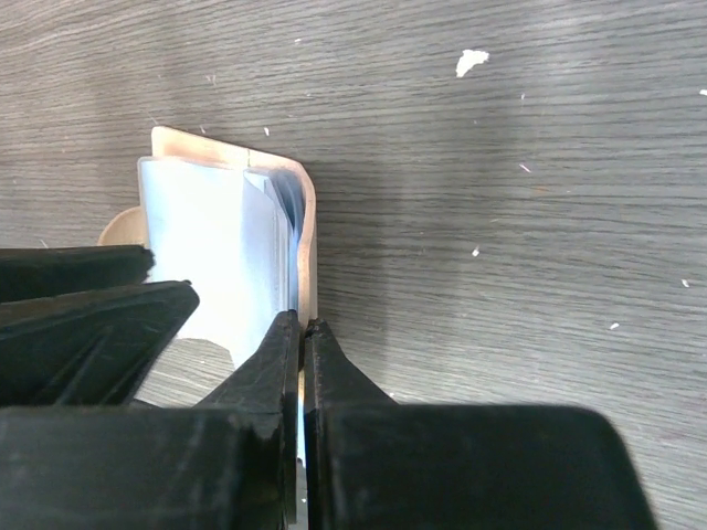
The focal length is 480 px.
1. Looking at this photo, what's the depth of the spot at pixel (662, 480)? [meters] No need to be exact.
~0.17 m
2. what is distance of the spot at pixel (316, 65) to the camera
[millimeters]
~174 mm
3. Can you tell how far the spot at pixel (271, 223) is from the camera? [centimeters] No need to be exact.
~19 cm
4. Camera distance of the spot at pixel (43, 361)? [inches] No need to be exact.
~6 in
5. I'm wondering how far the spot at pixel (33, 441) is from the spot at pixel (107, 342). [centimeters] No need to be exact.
~14 cm
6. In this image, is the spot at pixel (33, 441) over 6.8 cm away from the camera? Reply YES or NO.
NO
